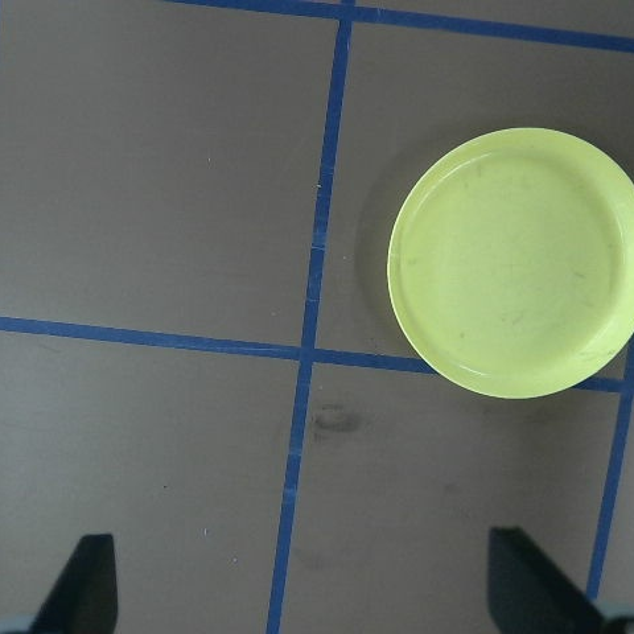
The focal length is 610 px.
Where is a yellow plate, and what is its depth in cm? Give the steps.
Pixel: (522, 262)
Edge pixels: (521, 128), (521, 398)
Size in the image = 398 - 128 = 270 px
True size ~ 18.6 cm
Distance from the camera = focal length * true size / size in the image = 610 * 18.6 / 270 = 42.0 cm
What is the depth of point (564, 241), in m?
0.431
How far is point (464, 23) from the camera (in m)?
0.419
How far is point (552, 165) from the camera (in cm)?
42.3
